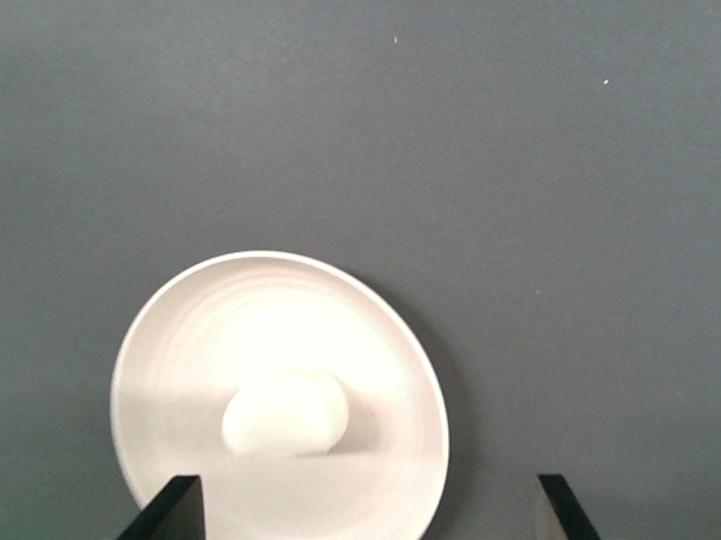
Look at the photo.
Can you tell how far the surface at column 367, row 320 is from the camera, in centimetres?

The camera is separated from the surface at column 367, row 320 by 29.6 centimetres.

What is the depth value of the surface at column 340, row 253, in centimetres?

From where the picture was taken, the surface at column 340, row 253 is about 31.4 centimetres away.

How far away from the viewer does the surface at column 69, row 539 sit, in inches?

From the lens, the surface at column 69, row 539 is about 14.9 inches away.

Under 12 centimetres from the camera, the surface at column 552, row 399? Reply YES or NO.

NO

